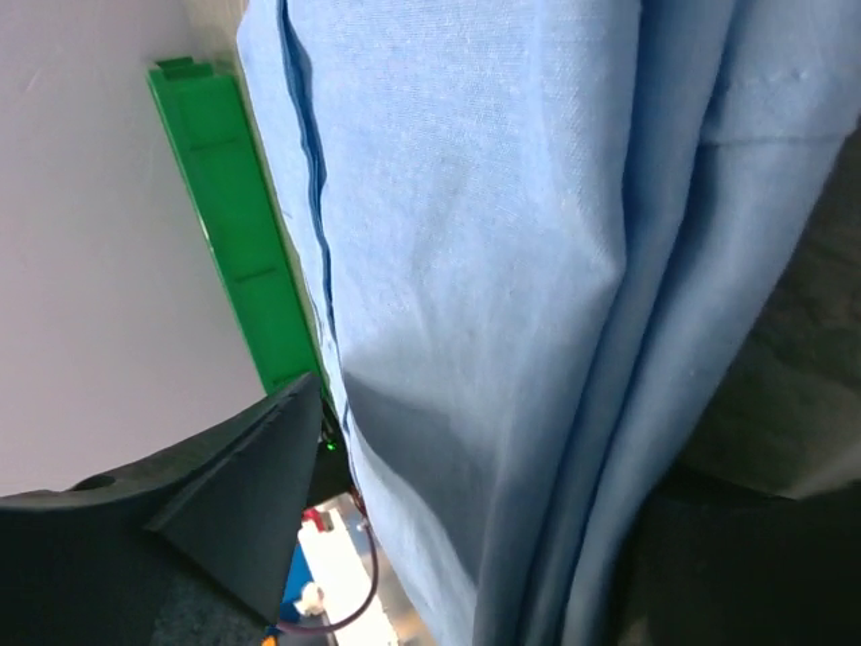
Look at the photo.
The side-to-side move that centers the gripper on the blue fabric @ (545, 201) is 2.0 cm right.
